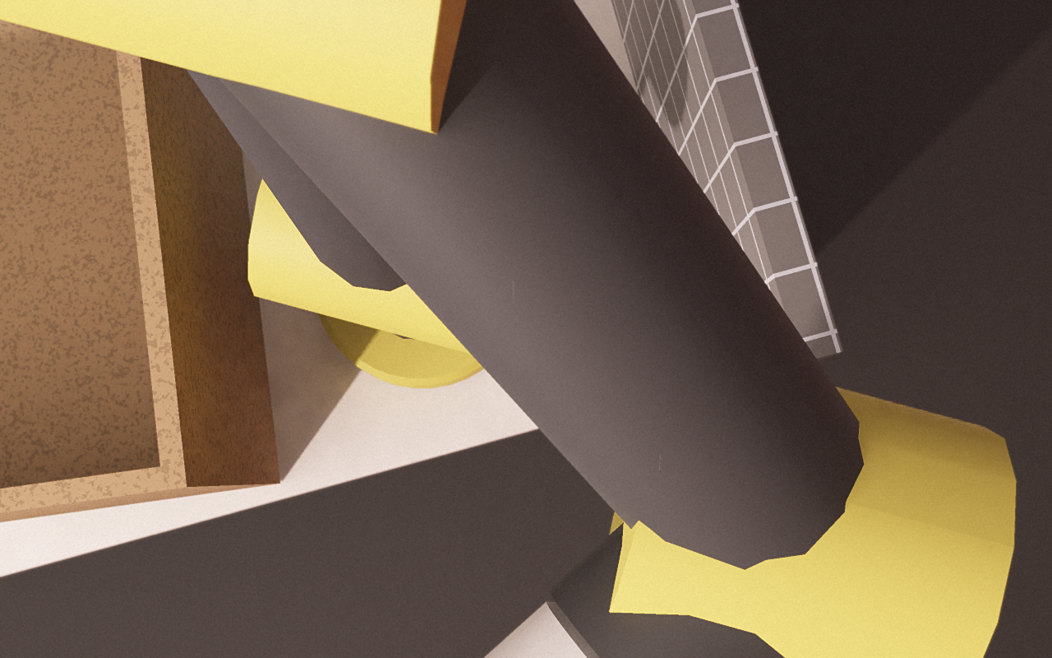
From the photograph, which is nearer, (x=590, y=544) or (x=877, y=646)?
(x=877, y=646)

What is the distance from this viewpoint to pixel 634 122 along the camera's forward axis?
0.302 m

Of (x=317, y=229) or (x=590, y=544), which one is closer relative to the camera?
(x=317, y=229)

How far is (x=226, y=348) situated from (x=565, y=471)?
96.9 centimetres

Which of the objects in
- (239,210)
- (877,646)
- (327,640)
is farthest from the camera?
(327,640)

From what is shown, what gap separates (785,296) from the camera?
1.903 ft

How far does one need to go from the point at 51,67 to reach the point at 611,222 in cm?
61.2

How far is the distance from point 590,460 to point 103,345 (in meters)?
0.518

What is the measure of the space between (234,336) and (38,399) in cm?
16.0

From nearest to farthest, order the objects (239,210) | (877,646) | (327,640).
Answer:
1. (877,646)
2. (239,210)
3. (327,640)

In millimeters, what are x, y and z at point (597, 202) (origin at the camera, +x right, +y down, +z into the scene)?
(16, -28, 293)

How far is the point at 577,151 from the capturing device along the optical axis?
28.6cm

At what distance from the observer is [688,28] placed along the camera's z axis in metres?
0.618

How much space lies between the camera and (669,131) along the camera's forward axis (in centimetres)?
73.8

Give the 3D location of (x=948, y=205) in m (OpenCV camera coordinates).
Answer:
(0.536, -0.157, 1.650)

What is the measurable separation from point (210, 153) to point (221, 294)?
8.1 centimetres

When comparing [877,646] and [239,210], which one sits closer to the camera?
[877,646]

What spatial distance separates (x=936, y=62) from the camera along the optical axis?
1.671 meters

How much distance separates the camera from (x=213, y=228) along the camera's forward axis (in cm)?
68.7

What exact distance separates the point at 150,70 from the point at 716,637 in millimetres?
381

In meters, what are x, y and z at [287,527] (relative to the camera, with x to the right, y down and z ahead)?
(-0.294, 0.245, 1.602)

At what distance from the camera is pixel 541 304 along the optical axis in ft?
0.990

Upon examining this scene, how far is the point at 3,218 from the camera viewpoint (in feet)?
2.602
